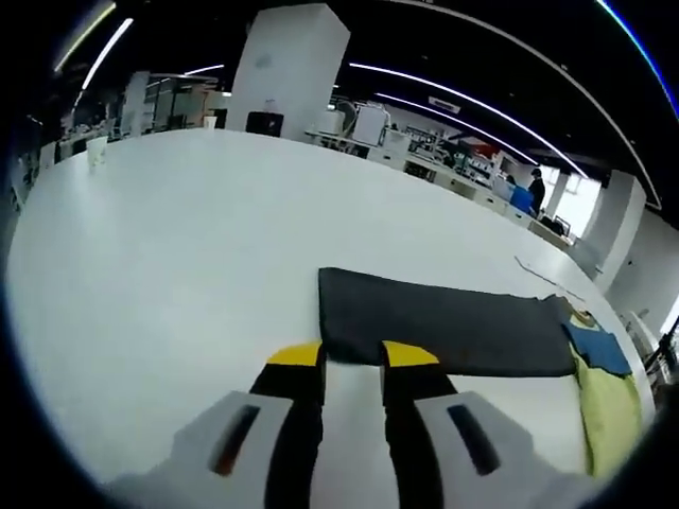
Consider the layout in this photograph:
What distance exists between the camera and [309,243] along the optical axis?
0.240 meters

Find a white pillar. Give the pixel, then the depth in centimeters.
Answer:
(286,65), 180.6 centimeters

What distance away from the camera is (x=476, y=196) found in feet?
6.553

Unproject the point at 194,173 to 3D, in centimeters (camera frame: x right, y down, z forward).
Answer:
(-30.8, -14.9, 34.5)

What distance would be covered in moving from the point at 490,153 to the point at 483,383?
6.771 m

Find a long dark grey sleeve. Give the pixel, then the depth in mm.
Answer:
[446, 330], 174 mm

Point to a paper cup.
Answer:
[98,152]

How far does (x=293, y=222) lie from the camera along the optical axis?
27.1 cm

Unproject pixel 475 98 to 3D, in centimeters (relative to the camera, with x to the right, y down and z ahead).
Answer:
(263.2, -317.2, 335.0)

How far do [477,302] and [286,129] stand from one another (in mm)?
2550

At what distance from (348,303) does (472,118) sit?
661.1 cm

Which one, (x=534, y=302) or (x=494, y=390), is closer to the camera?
(x=494, y=390)

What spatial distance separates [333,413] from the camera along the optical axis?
97mm

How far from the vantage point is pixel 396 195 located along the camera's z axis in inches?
20.64

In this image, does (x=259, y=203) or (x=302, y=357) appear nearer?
(x=302, y=357)

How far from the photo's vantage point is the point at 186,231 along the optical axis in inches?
7.54

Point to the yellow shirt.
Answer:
[605,408]

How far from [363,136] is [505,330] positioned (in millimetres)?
2254

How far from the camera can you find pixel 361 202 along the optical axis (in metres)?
0.411

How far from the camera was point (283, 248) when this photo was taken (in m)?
0.218

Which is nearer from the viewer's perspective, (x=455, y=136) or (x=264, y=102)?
(x=264, y=102)
